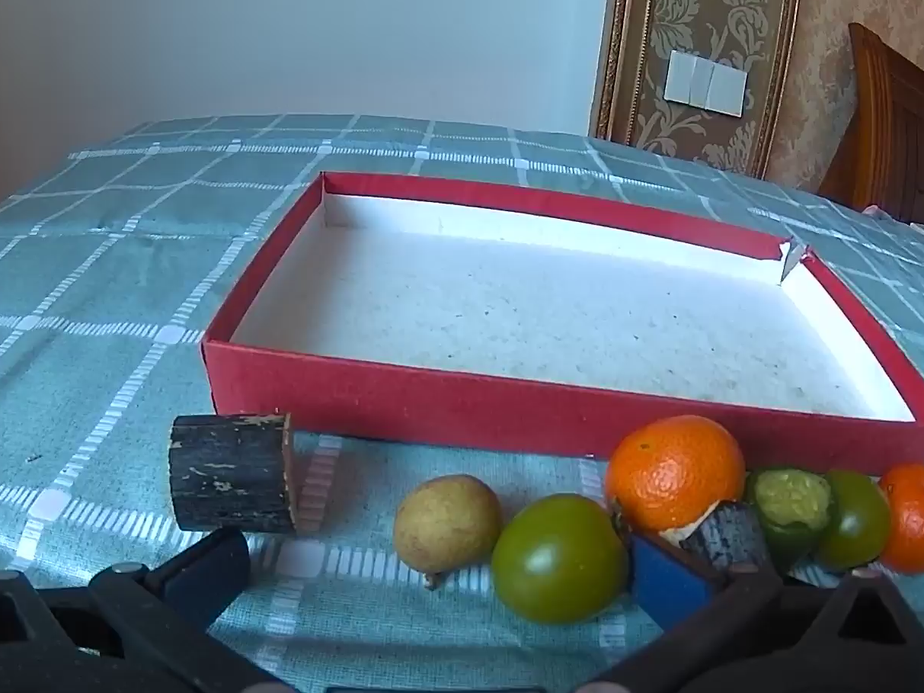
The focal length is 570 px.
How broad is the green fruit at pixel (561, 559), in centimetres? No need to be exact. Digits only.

3

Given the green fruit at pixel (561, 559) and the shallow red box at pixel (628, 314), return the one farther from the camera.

shallow red box

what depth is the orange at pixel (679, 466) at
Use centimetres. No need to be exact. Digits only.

14

